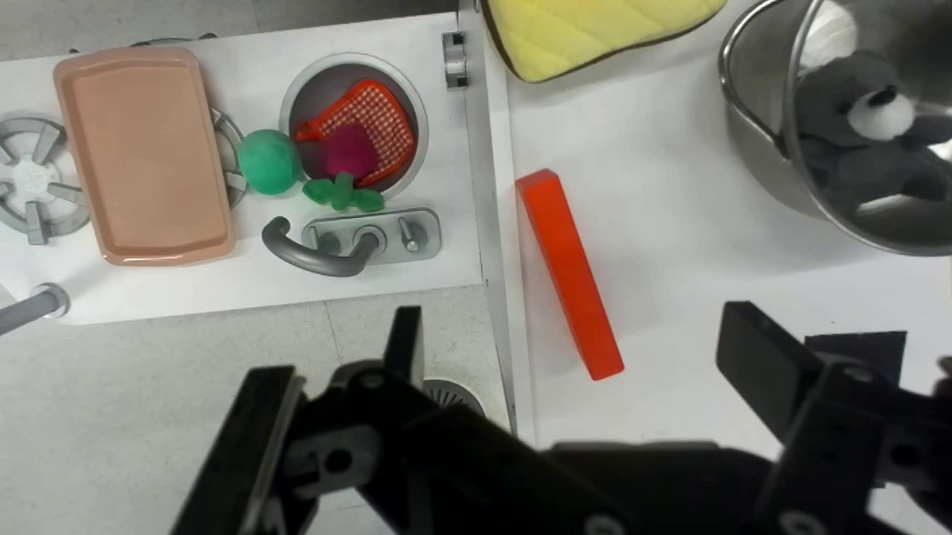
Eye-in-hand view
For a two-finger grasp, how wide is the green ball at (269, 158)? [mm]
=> 60 millimeters
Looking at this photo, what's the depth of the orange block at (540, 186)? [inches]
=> 8.6 inches
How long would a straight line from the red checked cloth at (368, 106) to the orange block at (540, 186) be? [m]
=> 0.457 meters
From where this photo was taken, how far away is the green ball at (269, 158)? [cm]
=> 55.1 centimeters
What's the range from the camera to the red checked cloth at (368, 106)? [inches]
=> 24.5 inches
